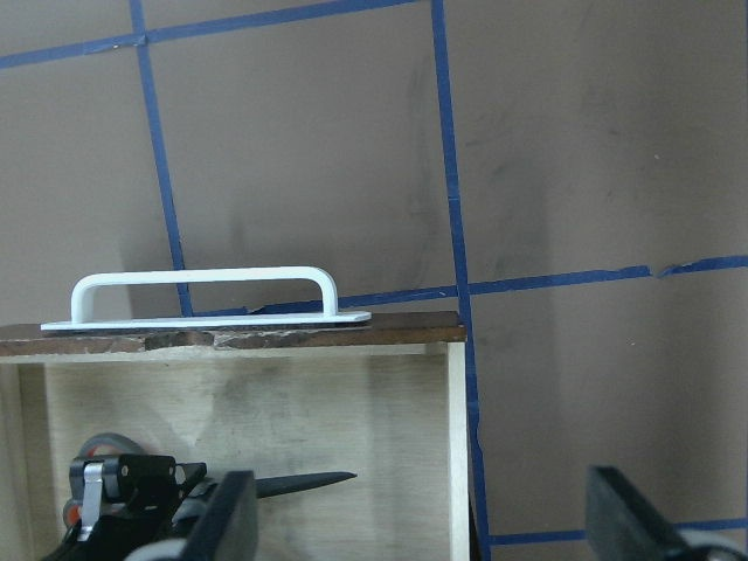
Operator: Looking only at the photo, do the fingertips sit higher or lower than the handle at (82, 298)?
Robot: lower
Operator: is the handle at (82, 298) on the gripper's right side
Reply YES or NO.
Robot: NO
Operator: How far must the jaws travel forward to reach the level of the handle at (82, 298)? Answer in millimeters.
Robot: 183
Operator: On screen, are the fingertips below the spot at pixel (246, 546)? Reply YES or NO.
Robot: NO
